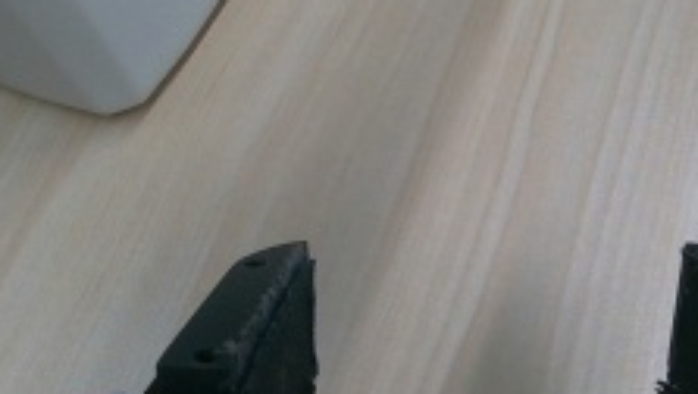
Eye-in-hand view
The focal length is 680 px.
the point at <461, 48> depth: 19 cm
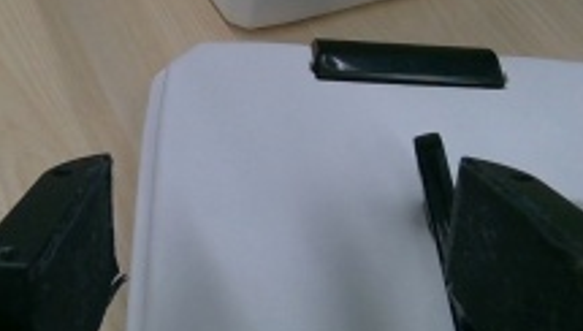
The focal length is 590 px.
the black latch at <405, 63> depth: 21 cm
